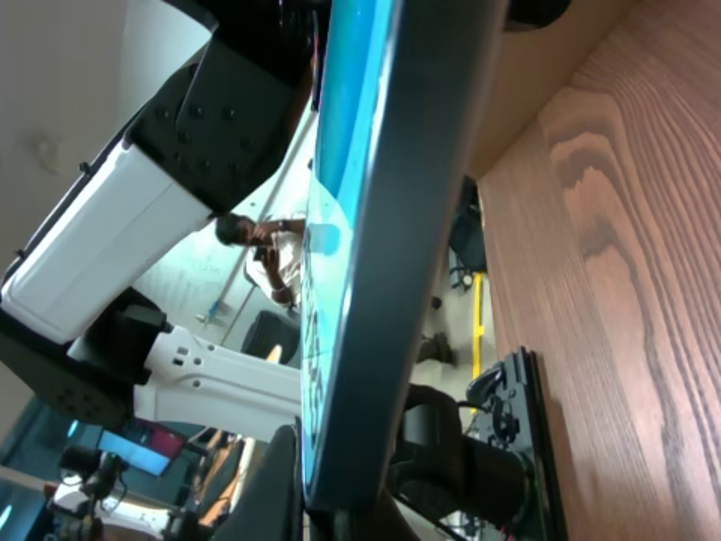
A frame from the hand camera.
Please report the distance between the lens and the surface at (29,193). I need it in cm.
That's 326.0 cm.

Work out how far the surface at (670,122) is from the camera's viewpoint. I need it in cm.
I'd say 49.1 cm.

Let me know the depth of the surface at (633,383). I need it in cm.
It's about 40.6 cm away.

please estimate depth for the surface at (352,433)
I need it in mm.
Estimated at 61 mm.

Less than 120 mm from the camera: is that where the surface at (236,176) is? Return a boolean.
False

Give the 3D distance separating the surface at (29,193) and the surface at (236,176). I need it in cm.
Just about 384.7 cm.

